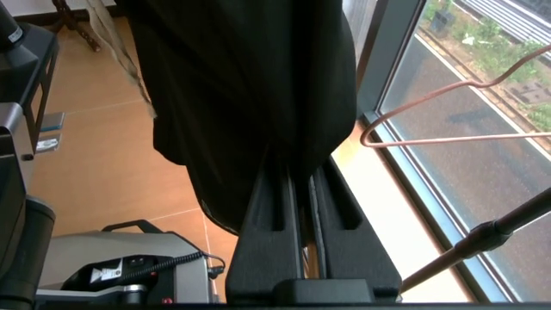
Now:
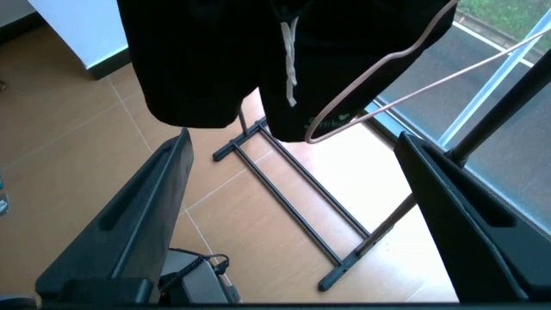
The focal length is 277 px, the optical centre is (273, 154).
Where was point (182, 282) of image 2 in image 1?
[175, 270]
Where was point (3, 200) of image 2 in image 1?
[56, 139]
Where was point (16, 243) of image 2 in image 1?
[50, 178]
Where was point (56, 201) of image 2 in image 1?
[96, 156]
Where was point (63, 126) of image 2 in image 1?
[129, 95]
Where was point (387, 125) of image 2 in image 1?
[425, 198]
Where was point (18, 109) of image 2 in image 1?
[101, 70]
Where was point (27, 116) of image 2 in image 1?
[105, 78]
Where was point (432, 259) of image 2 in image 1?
out of view
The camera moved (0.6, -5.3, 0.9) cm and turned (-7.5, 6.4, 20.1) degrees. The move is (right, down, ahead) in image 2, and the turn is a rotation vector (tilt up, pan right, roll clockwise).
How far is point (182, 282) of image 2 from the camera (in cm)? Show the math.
Same point in image 1: (175, 270)
Lens distortion: small
With the camera's turn undone = (175, 270) rotated by (7.5, -6.4, -20.1) degrees = (185, 264)
Disparity in y = 264 - 282 = -18 px
Pixels from centre = 264 - 154 = 110 px
Depth = (focal length * move down - pixels from centre * move ahead) / disparity = (277 * (-5.3) - 110 * 0.9) / (-18) = (-1468.1 - 99) / (-18) = -1567.1 / (-18) = 87.1 cm
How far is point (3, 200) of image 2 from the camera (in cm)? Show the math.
Same point in image 1: (56, 139)
Lens distortion: too large to triangulate
Estimated depth ≈ 135.1 cm
